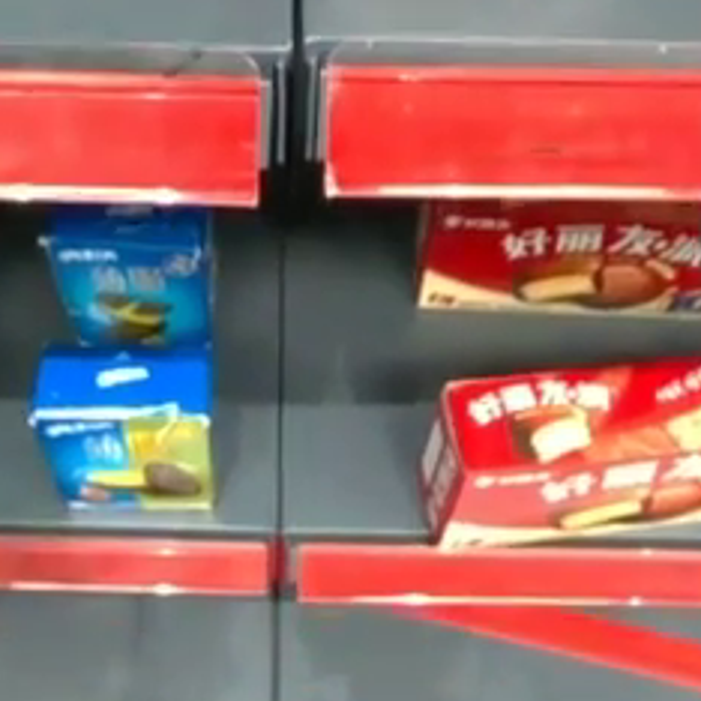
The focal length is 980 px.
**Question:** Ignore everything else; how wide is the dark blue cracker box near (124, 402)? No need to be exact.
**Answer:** 9 cm.

